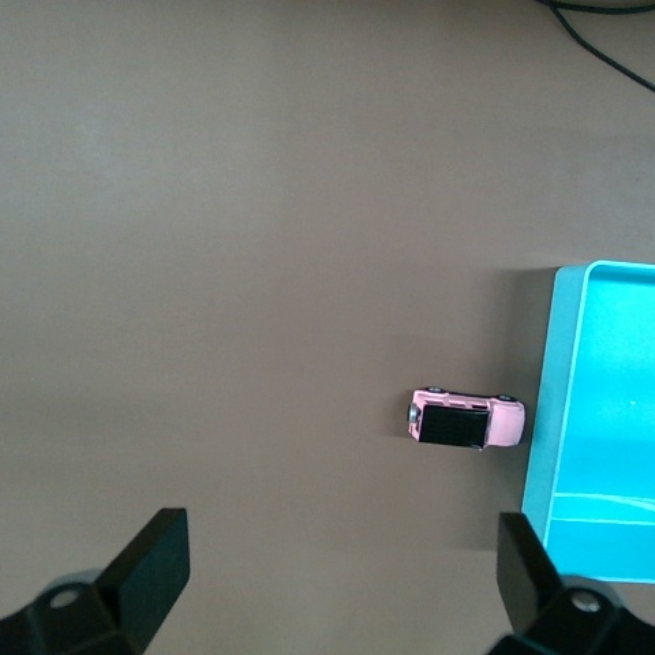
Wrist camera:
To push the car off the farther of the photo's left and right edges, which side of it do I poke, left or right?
right
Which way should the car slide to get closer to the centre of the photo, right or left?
left
